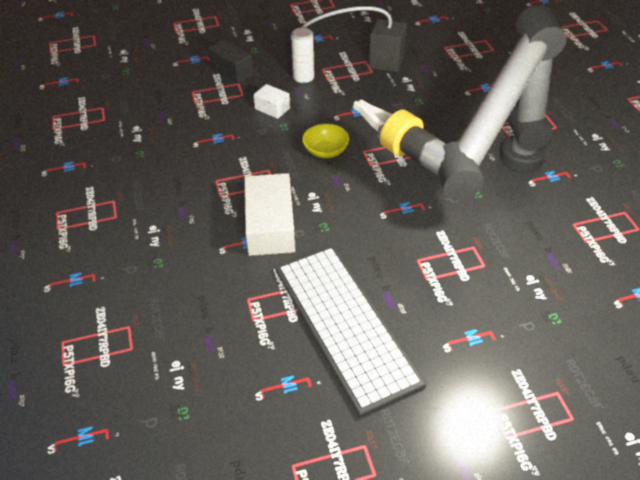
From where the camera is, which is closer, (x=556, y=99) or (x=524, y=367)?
(x=524, y=367)

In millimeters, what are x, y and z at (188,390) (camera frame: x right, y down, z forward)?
(-229, 262, 1217)

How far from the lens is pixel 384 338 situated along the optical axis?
126.3 centimetres

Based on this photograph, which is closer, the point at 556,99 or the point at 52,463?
the point at 52,463

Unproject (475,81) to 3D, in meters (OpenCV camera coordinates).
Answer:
(0.403, -0.411, 1.814)

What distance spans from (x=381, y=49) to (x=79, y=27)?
88.7 centimetres

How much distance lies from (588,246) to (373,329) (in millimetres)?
496

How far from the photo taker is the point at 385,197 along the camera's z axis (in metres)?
1.53

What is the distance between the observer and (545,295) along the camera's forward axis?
1344mm

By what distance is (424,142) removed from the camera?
1322 mm

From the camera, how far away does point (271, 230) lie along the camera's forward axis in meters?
1.38

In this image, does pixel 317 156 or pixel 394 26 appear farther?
pixel 394 26

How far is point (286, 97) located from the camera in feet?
5.62

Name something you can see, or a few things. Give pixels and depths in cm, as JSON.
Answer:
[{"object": "bowl", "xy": [325, 140], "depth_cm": 165.6}]

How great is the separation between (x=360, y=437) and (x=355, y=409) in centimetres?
4.9

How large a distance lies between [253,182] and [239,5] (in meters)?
0.85

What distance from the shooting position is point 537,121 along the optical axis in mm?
1491

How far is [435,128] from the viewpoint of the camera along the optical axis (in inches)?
66.44
